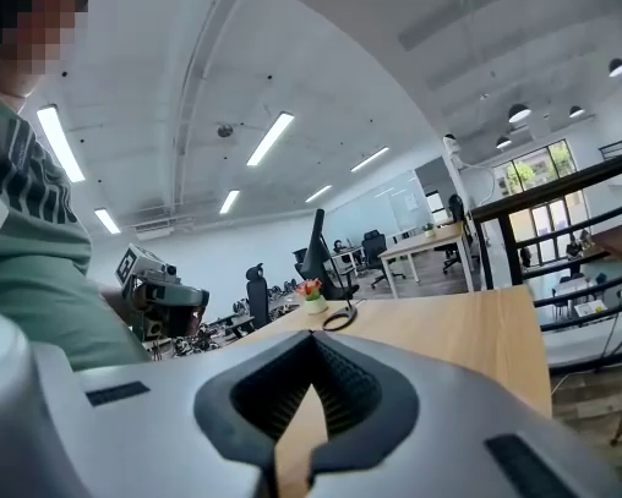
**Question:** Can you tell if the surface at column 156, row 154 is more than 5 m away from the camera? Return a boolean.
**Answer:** False

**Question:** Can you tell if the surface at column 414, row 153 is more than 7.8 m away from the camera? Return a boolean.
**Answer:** False

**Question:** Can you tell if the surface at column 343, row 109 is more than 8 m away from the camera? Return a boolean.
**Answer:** False

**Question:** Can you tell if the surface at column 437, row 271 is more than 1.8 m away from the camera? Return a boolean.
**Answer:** True

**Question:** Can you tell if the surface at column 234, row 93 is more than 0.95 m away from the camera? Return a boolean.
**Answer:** True

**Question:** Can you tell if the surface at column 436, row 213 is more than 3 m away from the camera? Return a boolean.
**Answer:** True

